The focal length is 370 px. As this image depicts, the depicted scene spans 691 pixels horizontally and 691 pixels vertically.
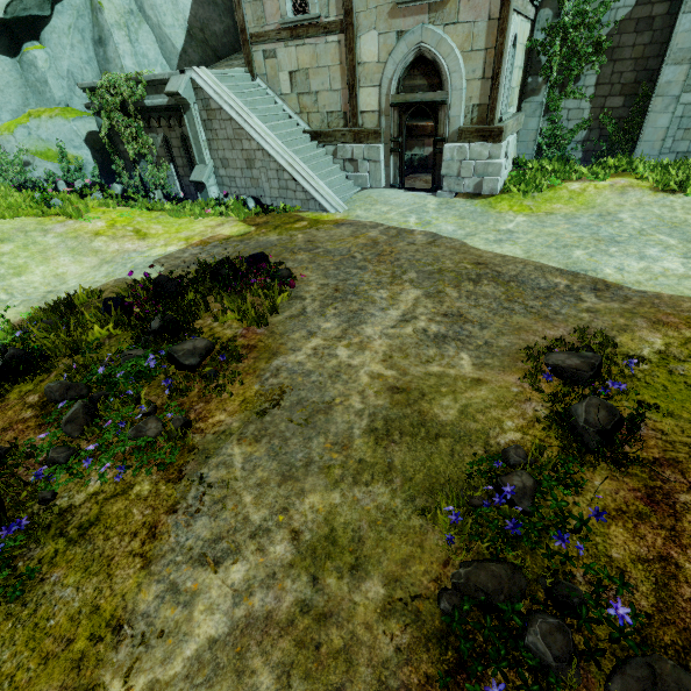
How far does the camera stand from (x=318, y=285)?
23.8ft

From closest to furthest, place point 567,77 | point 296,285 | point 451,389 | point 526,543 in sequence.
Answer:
point 526,543
point 451,389
point 296,285
point 567,77

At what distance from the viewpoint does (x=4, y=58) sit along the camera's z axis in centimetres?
1462

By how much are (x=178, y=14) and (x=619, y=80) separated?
1621 cm

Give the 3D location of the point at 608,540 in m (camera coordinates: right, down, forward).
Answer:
(2.05, 1.51, 2.83)

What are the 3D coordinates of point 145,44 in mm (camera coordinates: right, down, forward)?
(-7978, -12052, 15223)

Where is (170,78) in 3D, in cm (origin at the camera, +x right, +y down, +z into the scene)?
(-524, -801, 1137)

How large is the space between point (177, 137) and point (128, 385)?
1152cm

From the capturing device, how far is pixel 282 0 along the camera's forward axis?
1135cm

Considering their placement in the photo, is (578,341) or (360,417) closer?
(360,417)

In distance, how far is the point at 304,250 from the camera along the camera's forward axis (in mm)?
8882

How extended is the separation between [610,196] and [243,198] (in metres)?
10.9

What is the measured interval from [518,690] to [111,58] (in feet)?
69.5

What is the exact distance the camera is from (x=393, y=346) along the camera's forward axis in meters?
5.43

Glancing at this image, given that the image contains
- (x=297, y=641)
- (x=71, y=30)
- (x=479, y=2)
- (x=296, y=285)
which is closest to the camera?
(x=297, y=641)

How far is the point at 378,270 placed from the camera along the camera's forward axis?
301 inches

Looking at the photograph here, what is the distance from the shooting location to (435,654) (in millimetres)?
2463

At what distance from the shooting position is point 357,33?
35.5ft

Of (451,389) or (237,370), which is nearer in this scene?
(451,389)

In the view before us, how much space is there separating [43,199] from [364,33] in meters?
10.5

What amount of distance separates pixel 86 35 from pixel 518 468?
69.8ft

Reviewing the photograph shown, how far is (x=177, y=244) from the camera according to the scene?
9.92 m

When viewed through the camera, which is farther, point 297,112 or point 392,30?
point 297,112
